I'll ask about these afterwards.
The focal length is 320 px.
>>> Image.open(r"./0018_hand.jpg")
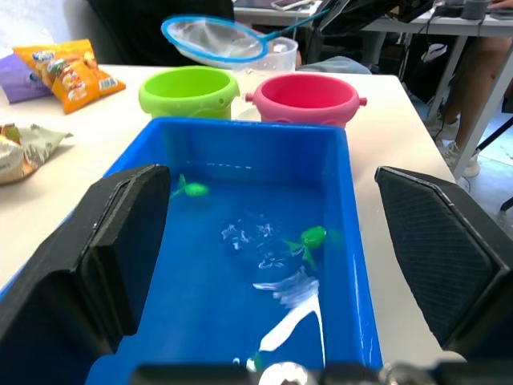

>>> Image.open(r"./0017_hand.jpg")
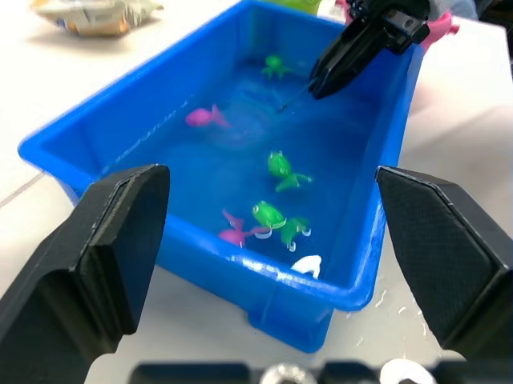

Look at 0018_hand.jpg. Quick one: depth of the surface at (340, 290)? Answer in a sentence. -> The camera sees the surface at (340, 290) at a depth of 0.19 m.
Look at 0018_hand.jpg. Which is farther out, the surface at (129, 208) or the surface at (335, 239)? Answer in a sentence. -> Of the surface at (129, 208) and the surface at (335, 239), the more remote from the camera is the surface at (335, 239).
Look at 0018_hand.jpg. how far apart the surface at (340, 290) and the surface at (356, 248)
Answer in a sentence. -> The 3D distance between the surface at (340, 290) and the surface at (356, 248) comes to 0.03 m.
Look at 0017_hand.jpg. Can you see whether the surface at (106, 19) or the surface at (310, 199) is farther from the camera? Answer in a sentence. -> Of the surface at (106, 19) and the surface at (310, 199), the camera is farther from the surface at (106, 19).
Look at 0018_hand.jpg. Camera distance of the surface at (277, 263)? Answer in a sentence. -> The z-distance from the camera to the surface at (277, 263) is 0.26 m.
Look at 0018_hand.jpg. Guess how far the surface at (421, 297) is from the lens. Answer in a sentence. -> From where the picture was taken, the surface at (421, 297) is about 0.08 m away.
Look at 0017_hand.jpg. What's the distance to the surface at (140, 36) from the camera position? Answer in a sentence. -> The range from the camera to the surface at (140, 36) is 0.45 m.
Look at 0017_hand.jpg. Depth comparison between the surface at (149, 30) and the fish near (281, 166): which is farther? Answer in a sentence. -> In terms of distance to the camera, between the surface at (149, 30) and the fish near (281, 166) the larger belongs to the surface at (149, 30).
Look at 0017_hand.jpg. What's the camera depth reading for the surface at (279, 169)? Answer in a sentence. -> The z-distance from the camera to the surface at (279, 169) is 0.25 m.
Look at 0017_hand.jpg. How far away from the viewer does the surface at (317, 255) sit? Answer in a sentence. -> Relative to the camera, the surface at (317, 255) sits at a depth of 0.21 m.
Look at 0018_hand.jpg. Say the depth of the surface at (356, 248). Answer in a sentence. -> The distance from the camera to the surface at (356, 248) is 0.19 m.
